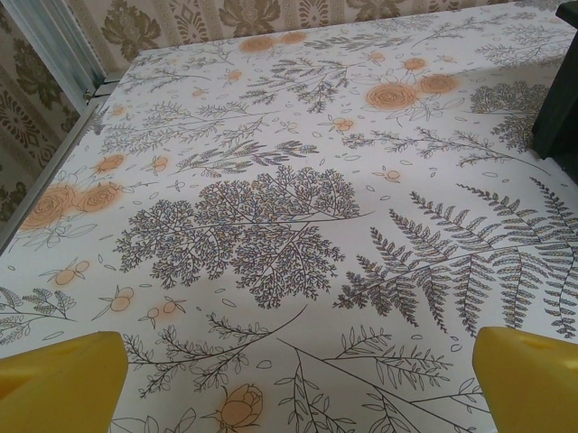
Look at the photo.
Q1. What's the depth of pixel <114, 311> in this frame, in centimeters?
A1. 19.4 centimeters

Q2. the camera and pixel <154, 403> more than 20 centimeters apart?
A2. no

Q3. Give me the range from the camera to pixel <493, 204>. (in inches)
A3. 8.0 inches

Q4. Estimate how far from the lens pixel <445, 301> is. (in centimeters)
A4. 17.1 centimeters

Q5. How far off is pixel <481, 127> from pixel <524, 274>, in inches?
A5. 4.7 inches

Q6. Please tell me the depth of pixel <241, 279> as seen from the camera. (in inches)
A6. 7.7 inches

